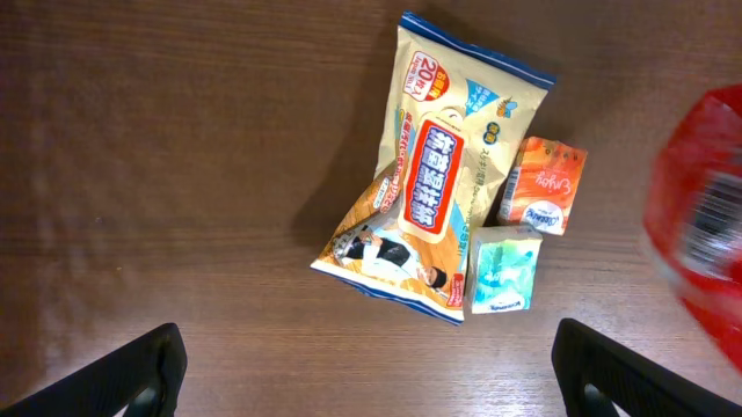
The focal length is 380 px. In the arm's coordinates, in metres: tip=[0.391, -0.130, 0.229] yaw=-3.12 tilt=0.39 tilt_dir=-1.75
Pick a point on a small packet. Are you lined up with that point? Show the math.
Small packet: at (550, 162)
Spot straight below the gripper: (350, 235)
Gap right in the image ≈ 0.166 m
Gap up in the image ≈ 0.058 m
Image right, in the arm's axes = (cos(yaw), sin(yaw)) = (cos(-3.12), sin(-3.12)) = (-1.000, -0.022)
Image up, in the arm's axes = (-sin(yaw), cos(yaw)) = (0.022, -1.000)
Move = gap right · image right + gap up · image up = 0.166 · (-1.000, -0.022) + 0.058 · (0.022, -1.000) = (-0.165, -0.062) m
New position = tip + move = (0.391, -0.130) + (-0.165, -0.062) = (0.226, -0.192) m
Distance to move = √((-0.165)² + (-0.062)²) = 0.176 m
Lined up (within 0.02 m)? 0.176 ≥ 0.02, so no
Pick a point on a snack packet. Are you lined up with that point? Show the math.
Snack packet: at (467, 94)
Spot straight below the gripper: (350, 235)
Gap right in the image ≈ 0.093 m
Gap up in the image ≈ 0.112 m
Image right, in the arm's axes = (cos(yaw), sin(yaw)) = (cos(-3.12), sin(-3.12)) = (-1.000, -0.022)
Image up, in the arm's axes = (-sin(yaw), cos(yaw)) = (0.022, -1.000)
Move = gap right · image right + gap up · image up = 0.093 · (-1.000, -0.022) + 0.112 · (0.022, -1.000) = (-0.091, -0.114) m
New position = tip + move = (0.391, -0.130) + (-0.091, -0.114) = (0.300, -0.244) m
Distance to move = √((-0.091)² + (-0.114)²) = 0.146 m
Lined up (within 0.02 m)? 0.146 ≥ 0.02, so no
